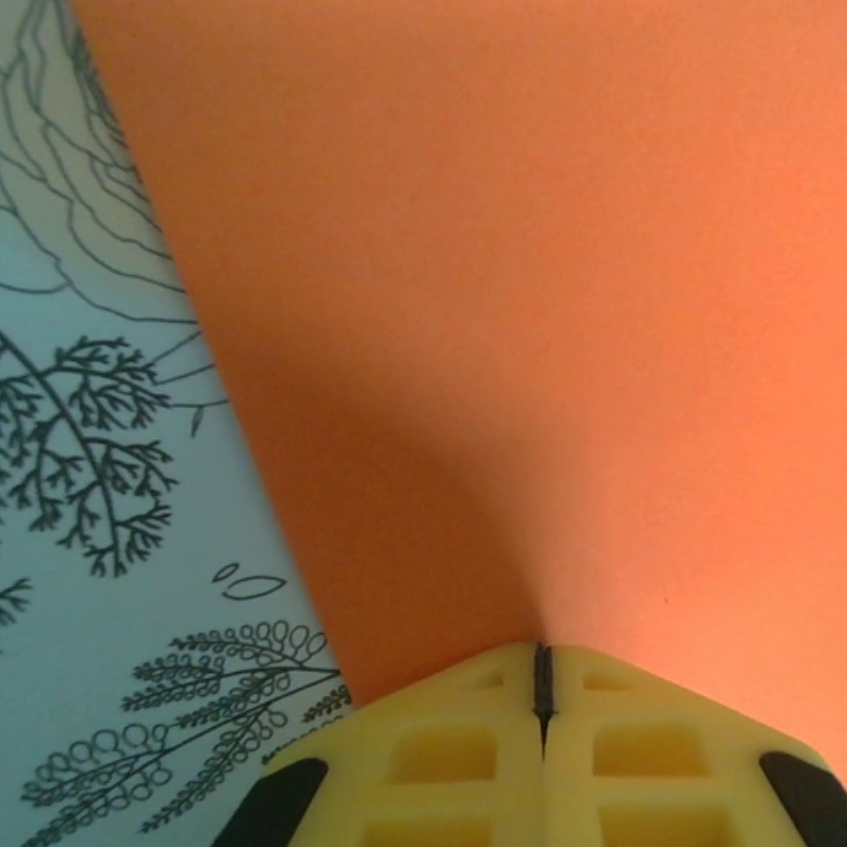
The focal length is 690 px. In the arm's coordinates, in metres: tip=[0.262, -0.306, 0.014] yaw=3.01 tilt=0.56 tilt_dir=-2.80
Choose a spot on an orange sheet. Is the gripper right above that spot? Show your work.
Orange sheet: pixel (523, 319)
Where the gripper would land: (538, 675)
Error right in the image ≈ -0.001 m
Error up in the image ≈ 0.048 m
Image right, in the arm's axes = (cos(yaw), sin(yaw)) = (cos(3.01), sin(3.01)) = (-0.991, 0.131)
Image up, in the arm's axes = (-sin(yaw), cos(yaw)) = (-0.131, -0.991)
Move = error right × image right + error up × image up = -0.001 × (-0.991, 0.131) + 0.048 × (-0.131, -0.991) = (-0.005, -0.048) m
Target = tip + move = (0.262, -0.306) + (-0.005, -0.048) = (0.257, -0.354) m
Distance to move = √((-0.005)² + (-0.048)²) = 0.048 m
Lined up (within 0.02 m)? 0.048 ≥ 0.02, so no
